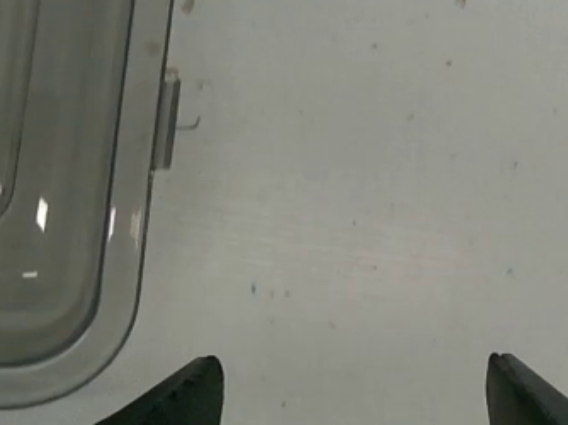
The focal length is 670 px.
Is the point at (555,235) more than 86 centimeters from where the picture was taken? No
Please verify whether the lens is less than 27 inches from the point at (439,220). Yes
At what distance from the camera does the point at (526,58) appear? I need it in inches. 16.2 inches
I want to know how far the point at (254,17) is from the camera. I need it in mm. 371 millimeters
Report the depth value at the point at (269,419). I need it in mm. 350 millimeters
